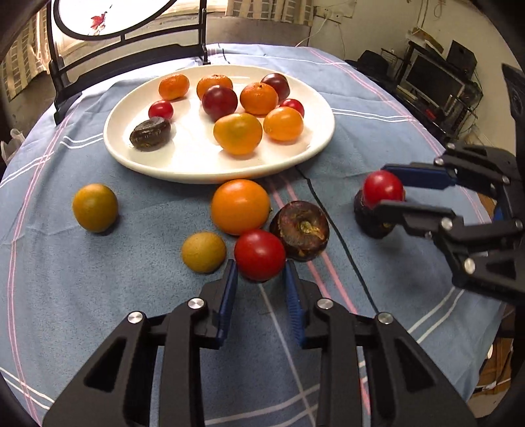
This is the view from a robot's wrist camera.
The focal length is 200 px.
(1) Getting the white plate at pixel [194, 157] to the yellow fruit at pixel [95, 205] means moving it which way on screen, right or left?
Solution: left
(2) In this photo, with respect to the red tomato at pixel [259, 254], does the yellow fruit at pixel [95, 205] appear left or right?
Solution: left
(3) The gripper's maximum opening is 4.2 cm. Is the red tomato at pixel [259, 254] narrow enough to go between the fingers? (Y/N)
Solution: Y.
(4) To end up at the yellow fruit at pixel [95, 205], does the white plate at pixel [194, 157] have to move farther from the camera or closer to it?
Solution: closer
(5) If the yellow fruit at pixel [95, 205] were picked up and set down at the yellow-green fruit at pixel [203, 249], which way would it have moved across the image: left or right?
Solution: right
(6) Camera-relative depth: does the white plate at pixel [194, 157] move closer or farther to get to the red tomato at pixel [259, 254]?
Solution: closer
